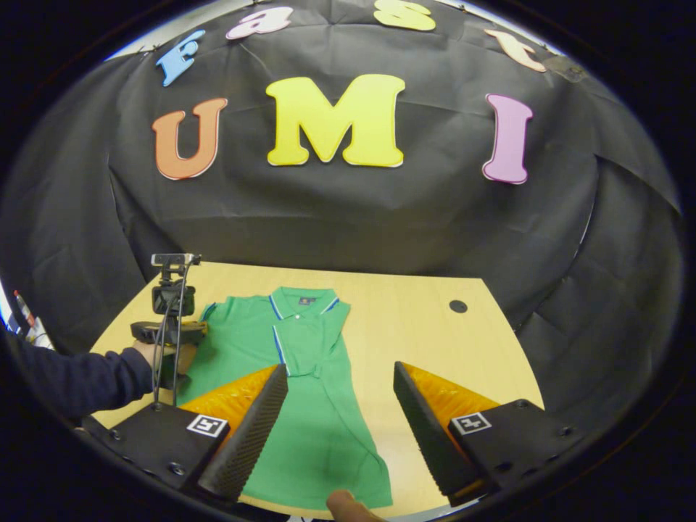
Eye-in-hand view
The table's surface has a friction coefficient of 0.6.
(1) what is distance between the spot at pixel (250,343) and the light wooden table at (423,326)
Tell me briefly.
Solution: approx 15.9 inches
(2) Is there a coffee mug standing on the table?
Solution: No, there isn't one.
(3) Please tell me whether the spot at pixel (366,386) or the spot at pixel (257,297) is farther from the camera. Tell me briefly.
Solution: Probably the spot at pixel (257,297).
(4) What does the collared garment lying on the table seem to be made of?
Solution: Knitted fabric, probably cotton.
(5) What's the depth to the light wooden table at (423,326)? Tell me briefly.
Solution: Maybe 20.8 inches.
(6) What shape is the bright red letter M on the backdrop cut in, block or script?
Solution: The M is yellow, not red, and it's a block letter.
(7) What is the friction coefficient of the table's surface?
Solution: The table's surface has a friction coefficient of 0.6.
